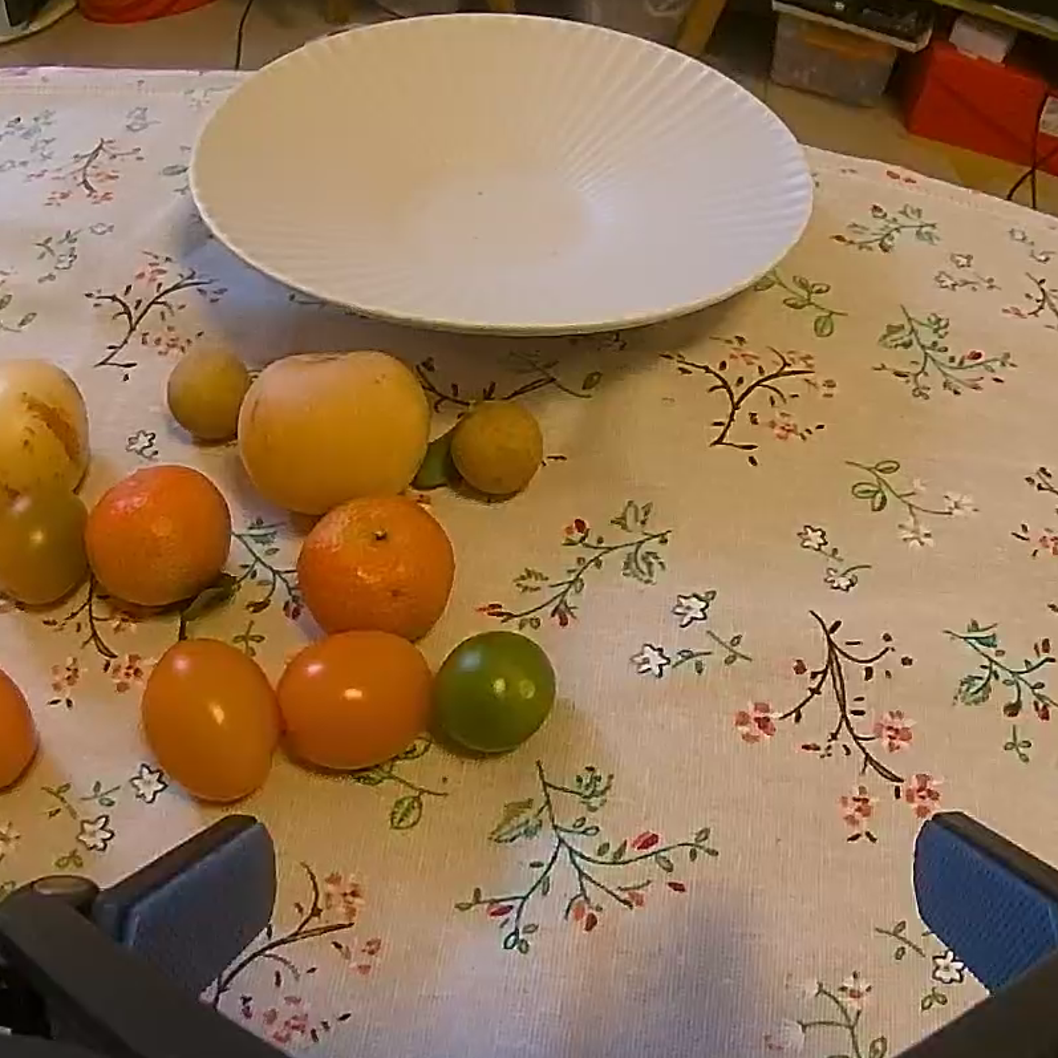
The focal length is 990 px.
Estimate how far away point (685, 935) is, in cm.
20.6
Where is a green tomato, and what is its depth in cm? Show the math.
Pixel: (495, 689)
Opposite edges: (495, 631), (495, 753)
Size in pixels = 753 - 631 = 122 px
Physical size: about 2.8 cm
Distance from the camera = focal length * physical size / size in pixels = 990 * 2.8 / 122 = 22.7 cm
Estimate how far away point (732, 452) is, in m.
0.289
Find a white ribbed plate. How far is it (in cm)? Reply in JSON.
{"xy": [481, 174], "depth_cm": 35.4}
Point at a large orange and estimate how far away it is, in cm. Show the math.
Pixel: (377, 563)
Opposite edges: (297, 558), (453, 572)
Size in pixels = sqrt((453 - 297)^2 + (572 - 558)^2) = 157 px
Physical size: about 3.8 cm
Distance from the camera = focal length * physical size / size in pixels = 990 * 3.8 / 157 = 24.0 cm
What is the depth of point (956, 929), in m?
0.117
